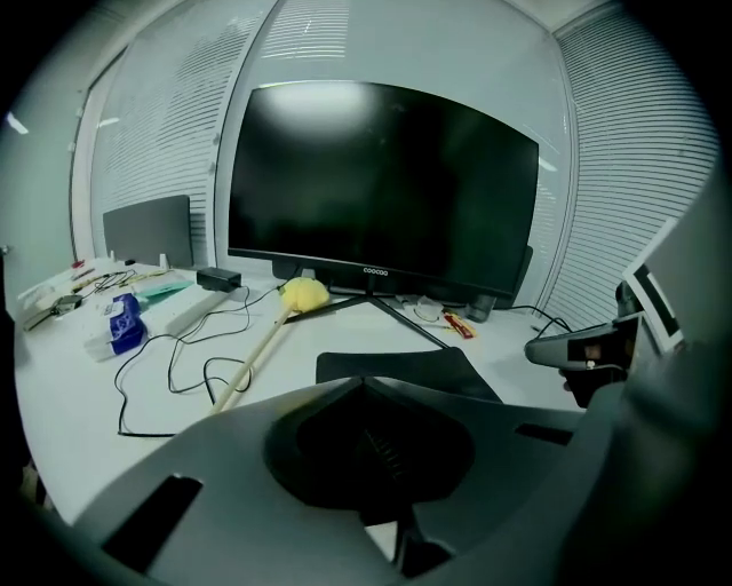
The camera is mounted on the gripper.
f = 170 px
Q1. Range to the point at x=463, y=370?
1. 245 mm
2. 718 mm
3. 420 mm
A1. 1.

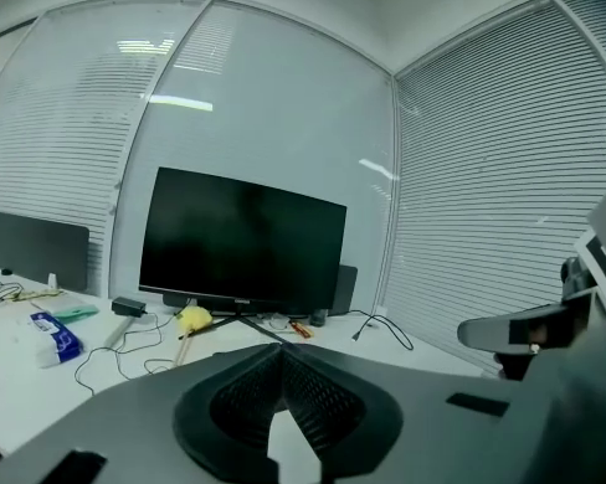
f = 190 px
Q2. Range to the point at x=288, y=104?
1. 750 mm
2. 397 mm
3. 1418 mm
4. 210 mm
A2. 1.

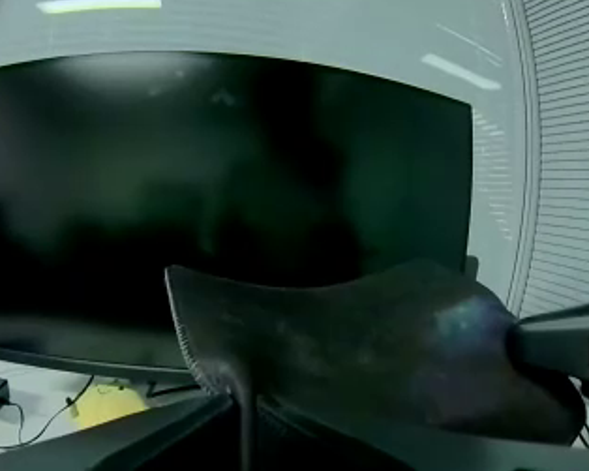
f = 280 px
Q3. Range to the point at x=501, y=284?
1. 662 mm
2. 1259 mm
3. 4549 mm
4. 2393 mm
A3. 1.

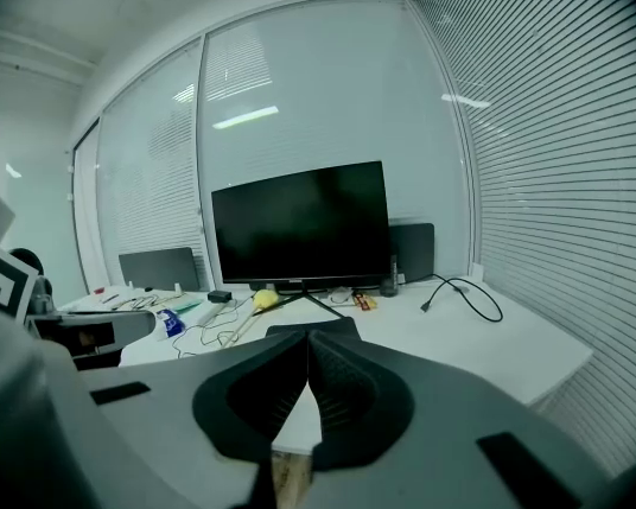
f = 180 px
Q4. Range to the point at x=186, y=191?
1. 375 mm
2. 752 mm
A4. 2.

